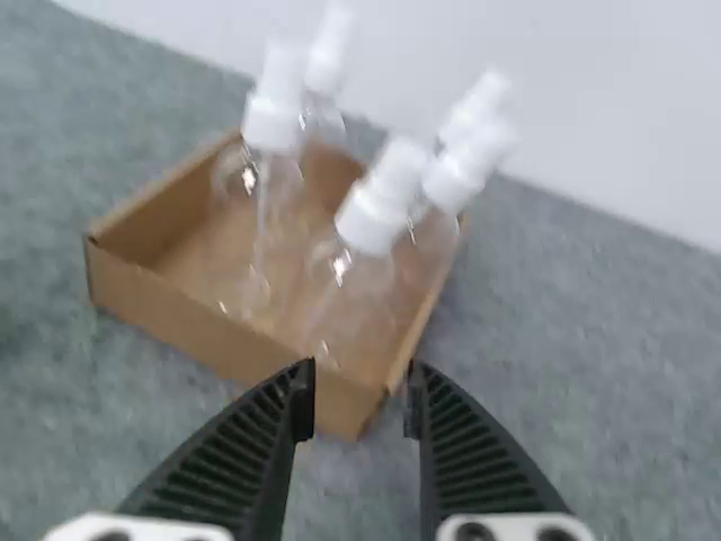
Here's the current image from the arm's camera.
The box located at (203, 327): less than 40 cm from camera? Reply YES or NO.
YES
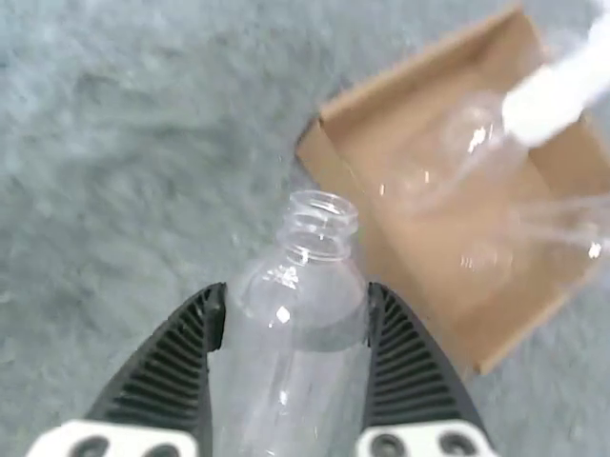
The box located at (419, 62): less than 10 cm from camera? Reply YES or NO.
NO
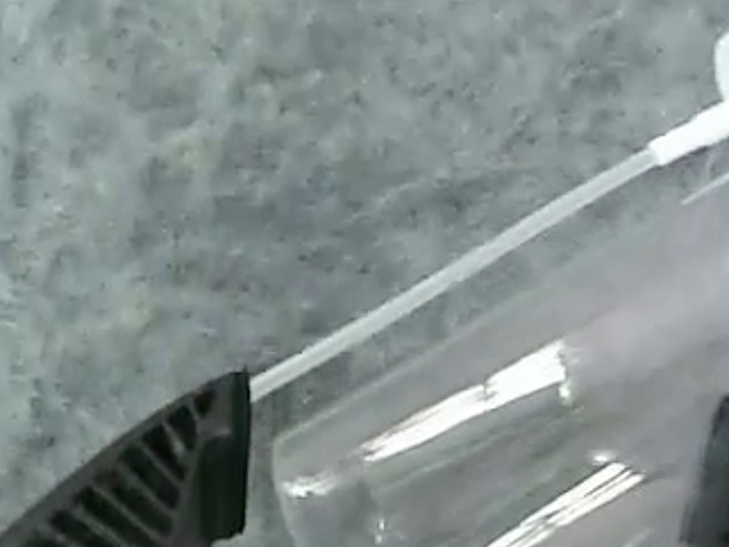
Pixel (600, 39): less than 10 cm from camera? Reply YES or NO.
NO
